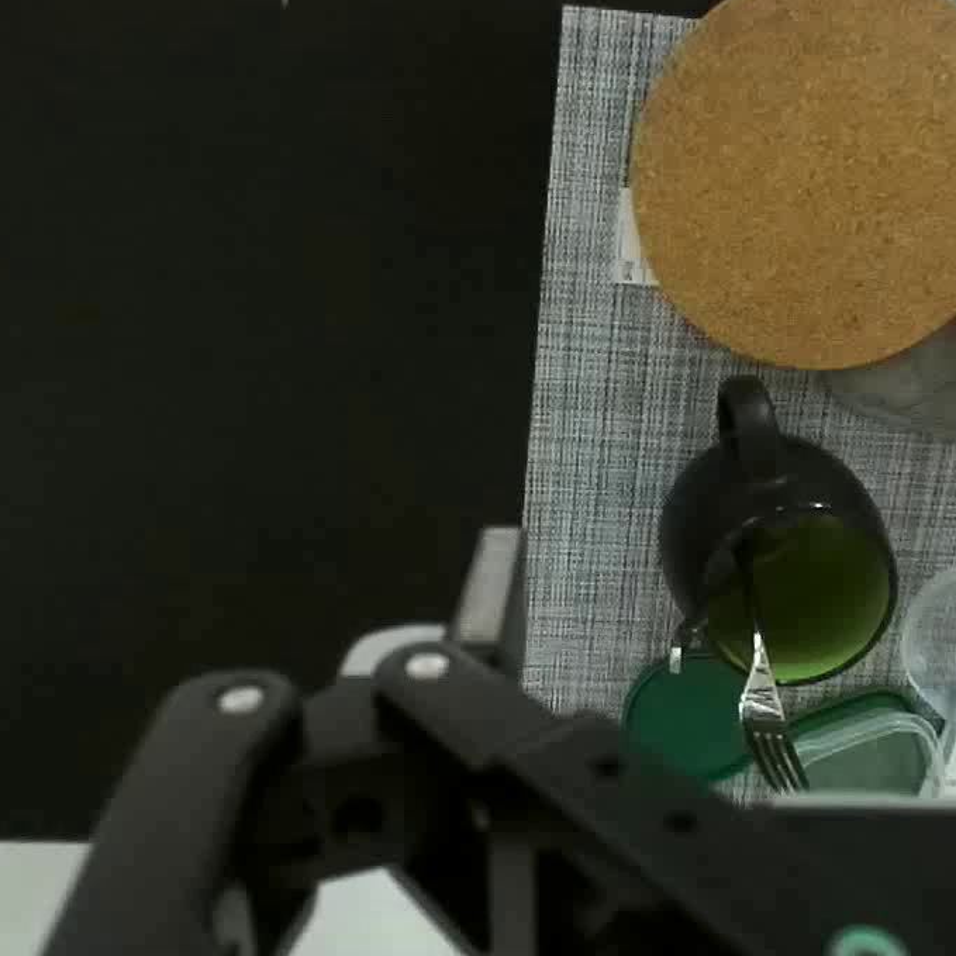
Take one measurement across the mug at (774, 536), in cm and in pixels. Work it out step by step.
Actual span: about 13.6 cm
Edges: (757, 379), (791, 683)
Span in the image = sqrt((791 - 757)^2 + (683 - 379)^2) = 306 px
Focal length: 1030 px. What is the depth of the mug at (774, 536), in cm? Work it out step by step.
Depth = focal length * actual span / span in the image = 1030 * 13.6 / 306 = 45.8 cm
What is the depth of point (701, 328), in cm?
49.3
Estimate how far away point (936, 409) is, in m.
0.52
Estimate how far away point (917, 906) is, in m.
0.08
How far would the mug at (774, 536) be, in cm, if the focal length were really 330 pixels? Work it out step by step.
Depth = focal length * actual span / span in the image = 330 * 13.6 / 306 = 14.7 cm
